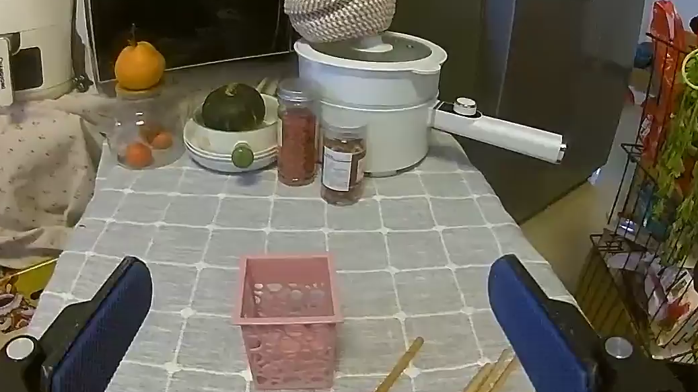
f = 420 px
If the camera had to dodge the green fruit at (230, 108), which way should it dodge, right or left? Answer: Right
Suppose the robot wants the green fruit at (230, 108) to leave its view as fast as possible. Should it rotate the camera right or left? Answer: Right
